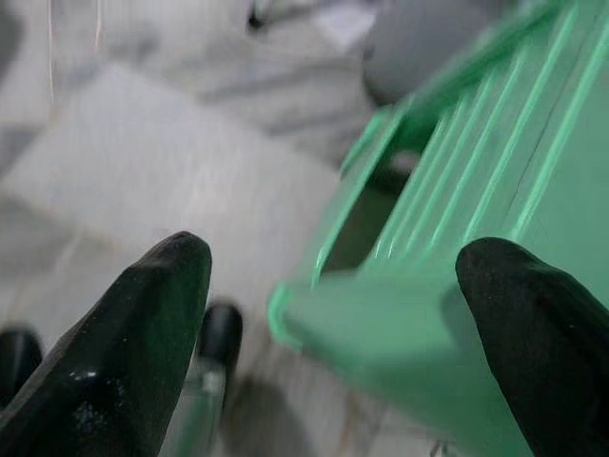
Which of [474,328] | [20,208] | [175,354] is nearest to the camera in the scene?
[175,354]

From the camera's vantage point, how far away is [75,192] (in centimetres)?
65.8

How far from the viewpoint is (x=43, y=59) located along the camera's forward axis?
68.3cm

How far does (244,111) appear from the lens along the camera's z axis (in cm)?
70.9

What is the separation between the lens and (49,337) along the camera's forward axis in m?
0.62

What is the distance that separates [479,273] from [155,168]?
2.195 ft

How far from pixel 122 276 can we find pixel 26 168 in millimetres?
736

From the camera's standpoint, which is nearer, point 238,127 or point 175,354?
point 175,354

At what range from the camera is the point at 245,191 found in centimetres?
69.1

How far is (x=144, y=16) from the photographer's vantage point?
2.341 ft

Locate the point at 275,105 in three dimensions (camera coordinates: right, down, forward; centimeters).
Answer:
(-5.4, -22.5, 71.8)

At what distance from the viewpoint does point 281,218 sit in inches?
27.24

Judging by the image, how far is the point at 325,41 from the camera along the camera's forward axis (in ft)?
2.44

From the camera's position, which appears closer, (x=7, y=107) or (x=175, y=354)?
(x=175, y=354)

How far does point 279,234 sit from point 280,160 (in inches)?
5.39

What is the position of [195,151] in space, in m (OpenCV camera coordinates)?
(-0.195, -0.132, 0.690)

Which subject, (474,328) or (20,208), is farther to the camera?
(20,208)

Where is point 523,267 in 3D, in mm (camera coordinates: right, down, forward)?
(46, 9, 79)

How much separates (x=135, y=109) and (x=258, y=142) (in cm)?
22.7

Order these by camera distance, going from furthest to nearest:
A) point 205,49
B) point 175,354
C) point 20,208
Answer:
point 205,49 > point 20,208 > point 175,354

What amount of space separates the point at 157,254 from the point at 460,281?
0.08 meters

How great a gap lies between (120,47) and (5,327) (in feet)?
1.70

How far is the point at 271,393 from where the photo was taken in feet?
2.14
